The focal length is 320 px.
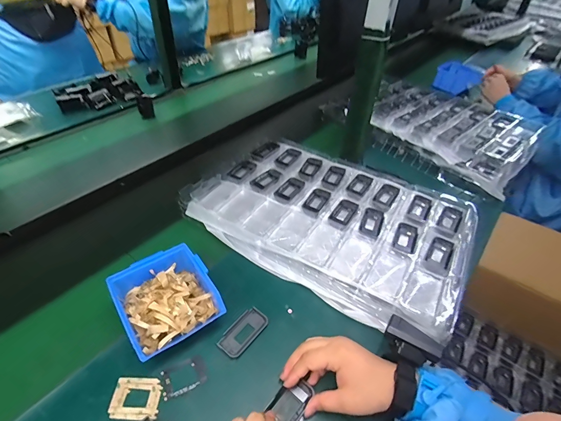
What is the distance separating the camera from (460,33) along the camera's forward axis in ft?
4.912

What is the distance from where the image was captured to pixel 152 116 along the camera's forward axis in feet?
3.133

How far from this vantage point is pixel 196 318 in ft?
1.449

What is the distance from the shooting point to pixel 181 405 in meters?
0.390

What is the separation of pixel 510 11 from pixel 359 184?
6.212 ft

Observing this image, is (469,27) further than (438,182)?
Yes

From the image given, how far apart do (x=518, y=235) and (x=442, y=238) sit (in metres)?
0.353

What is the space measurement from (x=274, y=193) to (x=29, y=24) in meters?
1.177

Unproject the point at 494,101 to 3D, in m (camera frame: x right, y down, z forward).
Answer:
(0.648, -0.331, 0.956)

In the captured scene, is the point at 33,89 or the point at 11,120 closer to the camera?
the point at 11,120

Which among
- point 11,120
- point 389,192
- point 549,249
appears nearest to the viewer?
point 389,192

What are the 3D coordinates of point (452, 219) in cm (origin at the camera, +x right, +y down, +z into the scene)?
(32.3, 1.8, 59.5)

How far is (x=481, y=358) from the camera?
2.615ft

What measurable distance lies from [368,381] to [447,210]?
1.261 feet

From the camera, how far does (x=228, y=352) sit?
0.438 metres

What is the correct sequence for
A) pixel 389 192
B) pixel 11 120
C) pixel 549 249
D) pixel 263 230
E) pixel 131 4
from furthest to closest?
pixel 131 4 → pixel 11 120 → pixel 549 249 → pixel 389 192 → pixel 263 230

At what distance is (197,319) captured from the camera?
1.458 feet

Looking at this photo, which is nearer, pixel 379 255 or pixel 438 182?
pixel 379 255

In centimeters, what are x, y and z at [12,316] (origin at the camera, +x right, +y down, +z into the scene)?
(-49.4, 19.5, 58.3)

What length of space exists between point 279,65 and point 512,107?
0.887m

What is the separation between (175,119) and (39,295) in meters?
0.606

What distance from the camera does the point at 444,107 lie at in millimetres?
913

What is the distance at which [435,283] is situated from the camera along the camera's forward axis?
50.0 cm
